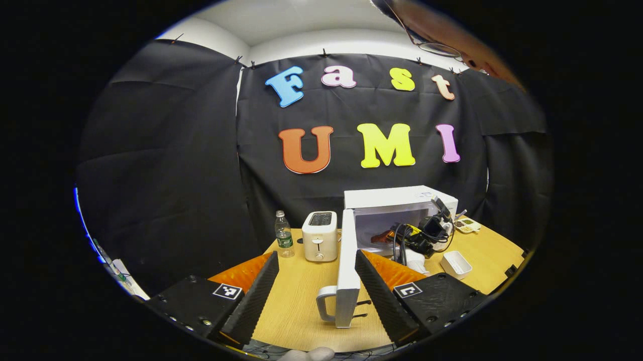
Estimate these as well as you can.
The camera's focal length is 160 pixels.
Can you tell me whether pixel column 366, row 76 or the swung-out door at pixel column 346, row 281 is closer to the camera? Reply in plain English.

The swung-out door at pixel column 346, row 281.

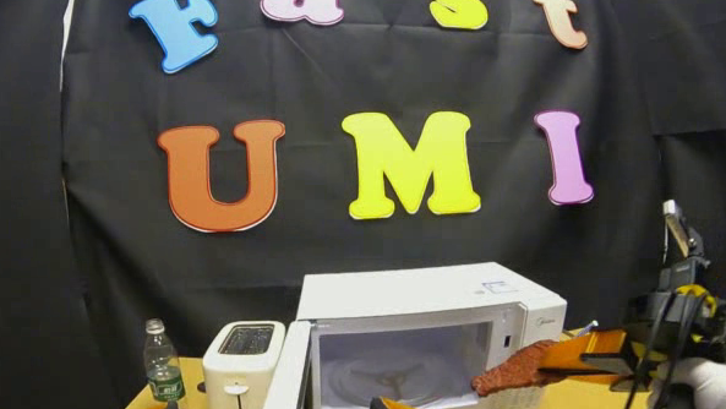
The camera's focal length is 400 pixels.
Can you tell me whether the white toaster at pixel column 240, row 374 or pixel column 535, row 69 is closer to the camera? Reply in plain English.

The white toaster at pixel column 240, row 374.

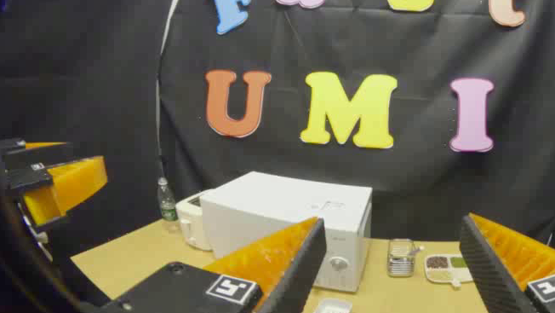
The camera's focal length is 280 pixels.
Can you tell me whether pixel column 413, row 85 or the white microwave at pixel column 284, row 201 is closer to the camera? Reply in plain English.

The white microwave at pixel column 284, row 201.

